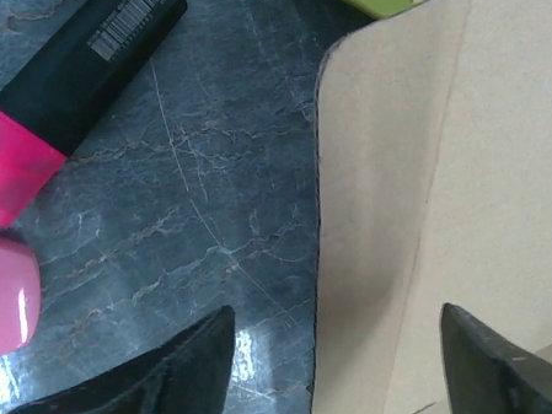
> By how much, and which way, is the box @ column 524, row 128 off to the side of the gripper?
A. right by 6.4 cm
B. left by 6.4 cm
A. right by 6.4 cm
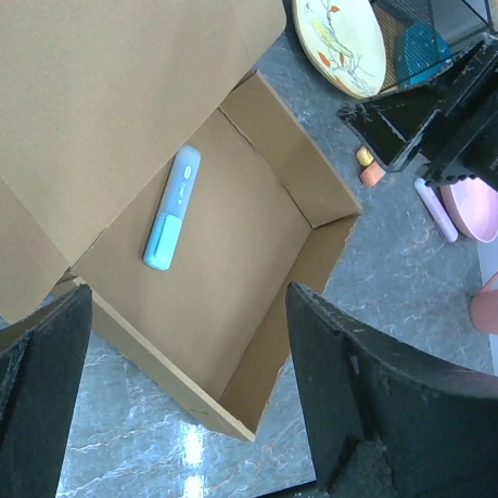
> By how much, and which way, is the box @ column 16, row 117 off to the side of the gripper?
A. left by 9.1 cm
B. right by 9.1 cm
A. left by 9.1 cm
